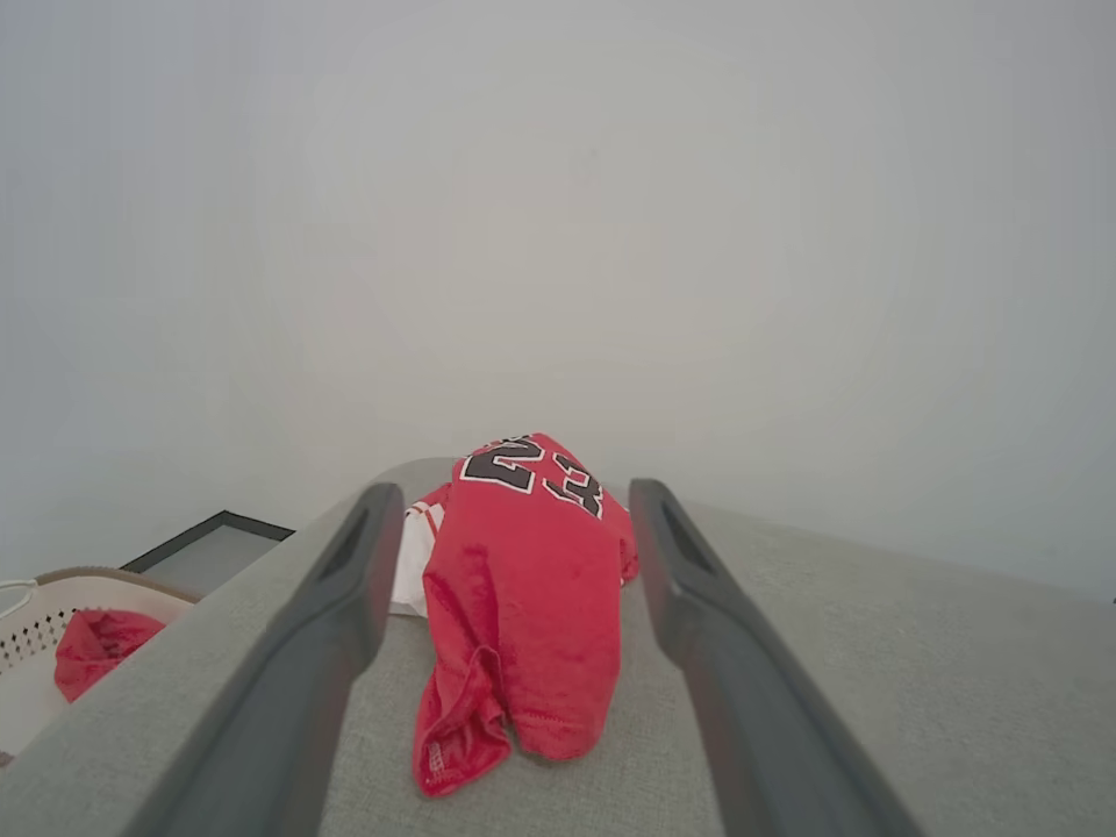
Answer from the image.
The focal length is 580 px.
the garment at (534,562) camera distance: 29 centimetres
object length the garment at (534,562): 18 centimetres
